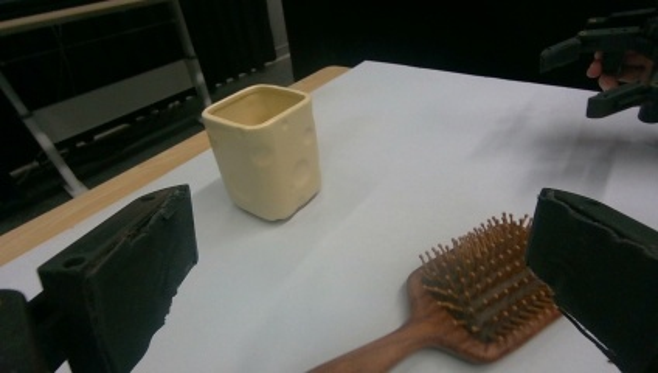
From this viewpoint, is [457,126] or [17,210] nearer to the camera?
[457,126]

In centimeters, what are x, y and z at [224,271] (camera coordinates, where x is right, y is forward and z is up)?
(-9.5, 30.3, -7.6)

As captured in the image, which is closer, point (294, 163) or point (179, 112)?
point (294, 163)

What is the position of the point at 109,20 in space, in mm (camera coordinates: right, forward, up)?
(-951, 1446, 718)

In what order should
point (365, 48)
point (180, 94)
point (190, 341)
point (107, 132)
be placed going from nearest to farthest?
point (190, 341) → point (365, 48) → point (107, 132) → point (180, 94)

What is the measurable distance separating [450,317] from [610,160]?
0.301 metres

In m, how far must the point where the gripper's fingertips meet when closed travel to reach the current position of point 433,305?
0.159

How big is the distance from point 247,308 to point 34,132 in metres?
1.586

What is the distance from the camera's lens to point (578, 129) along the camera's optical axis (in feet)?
1.413

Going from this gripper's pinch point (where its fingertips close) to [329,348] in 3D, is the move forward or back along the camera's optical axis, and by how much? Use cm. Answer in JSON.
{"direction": "forward", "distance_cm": 12.5}

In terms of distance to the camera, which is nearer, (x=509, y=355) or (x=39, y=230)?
(x=509, y=355)

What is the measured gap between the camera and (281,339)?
0.247m

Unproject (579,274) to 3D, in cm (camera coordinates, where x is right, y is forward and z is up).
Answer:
(5.5, 7.4, -1.9)

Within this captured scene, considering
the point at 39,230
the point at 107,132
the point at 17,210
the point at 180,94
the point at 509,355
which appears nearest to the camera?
the point at 509,355

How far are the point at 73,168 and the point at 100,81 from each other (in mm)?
502

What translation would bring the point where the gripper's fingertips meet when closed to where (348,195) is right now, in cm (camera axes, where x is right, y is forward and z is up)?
(1.2, 26.0, -0.2)

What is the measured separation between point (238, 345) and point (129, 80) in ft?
5.680

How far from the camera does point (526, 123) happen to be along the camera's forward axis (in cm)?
45.4

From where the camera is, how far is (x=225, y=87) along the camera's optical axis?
83.54 inches

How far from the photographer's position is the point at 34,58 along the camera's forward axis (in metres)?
1.309

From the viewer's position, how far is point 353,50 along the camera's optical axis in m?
0.989

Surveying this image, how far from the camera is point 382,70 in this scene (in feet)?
2.177

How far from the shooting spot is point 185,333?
0.847 ft

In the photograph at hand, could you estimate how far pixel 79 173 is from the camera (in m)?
1.662

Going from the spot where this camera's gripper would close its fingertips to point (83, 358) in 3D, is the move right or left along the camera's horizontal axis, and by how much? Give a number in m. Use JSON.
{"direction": "left", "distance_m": 0.053}

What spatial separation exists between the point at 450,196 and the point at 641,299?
301 mm

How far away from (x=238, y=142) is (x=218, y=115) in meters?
0.052
